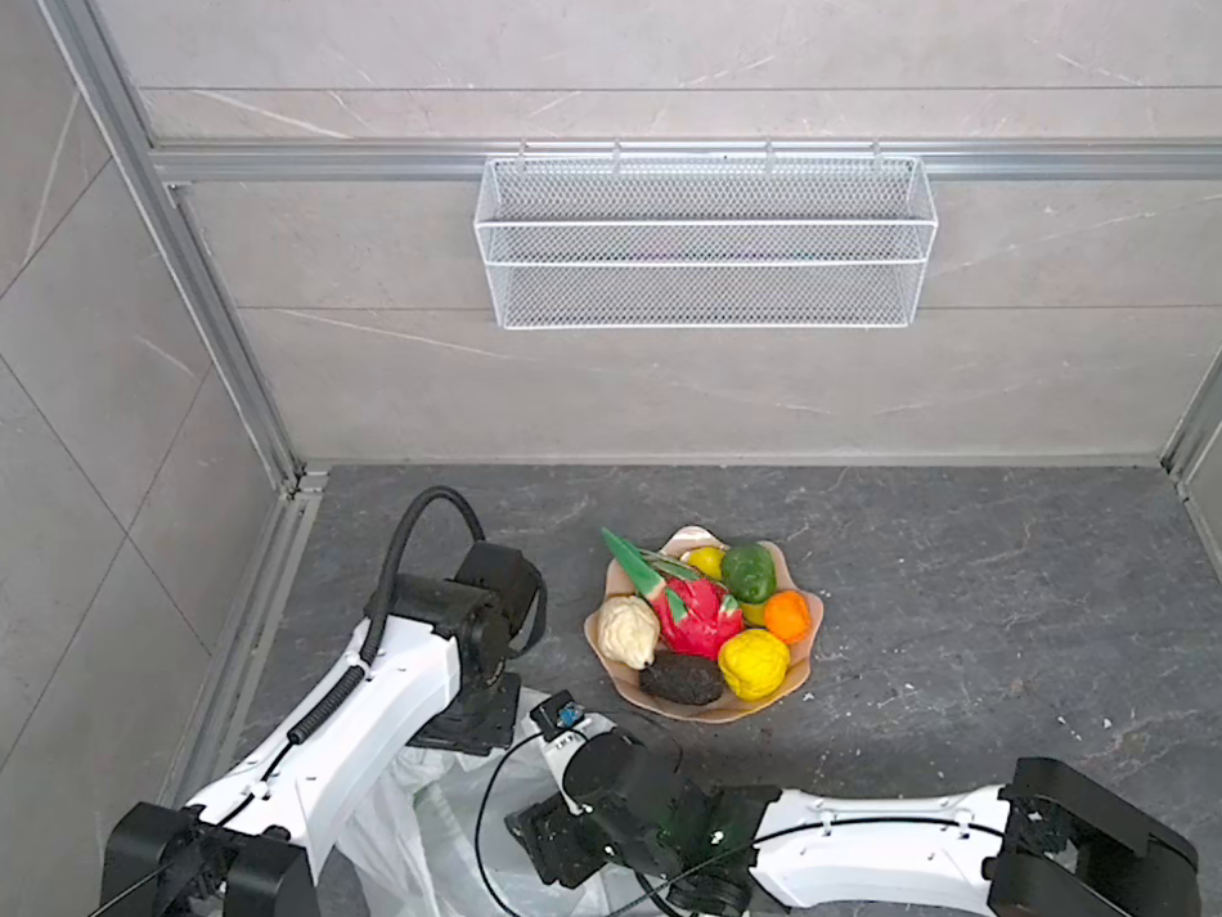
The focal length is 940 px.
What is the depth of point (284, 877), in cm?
43.0
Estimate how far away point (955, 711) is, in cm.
100.2
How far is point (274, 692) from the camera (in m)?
1.024
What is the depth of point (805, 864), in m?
0.591
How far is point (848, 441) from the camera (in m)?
1.250
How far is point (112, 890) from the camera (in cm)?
44.1
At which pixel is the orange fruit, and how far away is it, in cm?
(789, 612), 97.1 cm
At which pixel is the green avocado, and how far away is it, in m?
(750, 565), 0.988 m
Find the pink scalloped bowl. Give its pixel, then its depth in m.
(697, 536), 1.067 m
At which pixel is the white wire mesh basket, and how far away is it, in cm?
(557, 257), 95.2 cm
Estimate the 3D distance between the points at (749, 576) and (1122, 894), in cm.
53.5
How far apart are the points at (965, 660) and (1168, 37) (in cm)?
63.6
